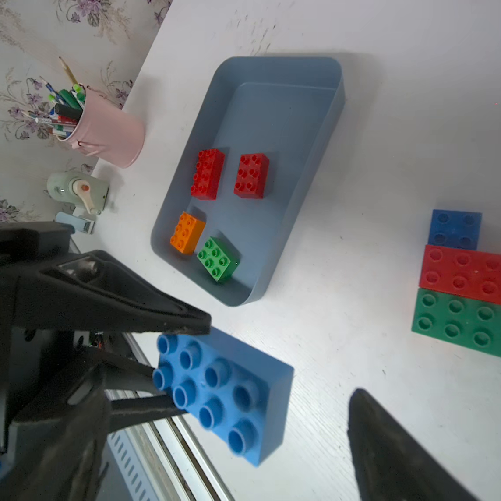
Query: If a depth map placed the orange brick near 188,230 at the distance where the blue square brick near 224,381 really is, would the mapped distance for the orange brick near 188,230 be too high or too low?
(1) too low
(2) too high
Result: (1) too low
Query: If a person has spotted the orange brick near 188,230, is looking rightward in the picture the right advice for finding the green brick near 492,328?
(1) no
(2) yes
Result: (2) yes
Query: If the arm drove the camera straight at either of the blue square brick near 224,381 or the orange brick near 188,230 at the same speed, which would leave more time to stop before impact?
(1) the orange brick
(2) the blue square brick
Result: (1) the orange brick
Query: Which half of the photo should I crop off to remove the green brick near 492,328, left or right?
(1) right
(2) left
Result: (1) right
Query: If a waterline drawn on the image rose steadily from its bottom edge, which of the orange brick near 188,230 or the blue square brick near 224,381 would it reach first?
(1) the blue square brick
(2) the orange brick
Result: (1) the blue square brick
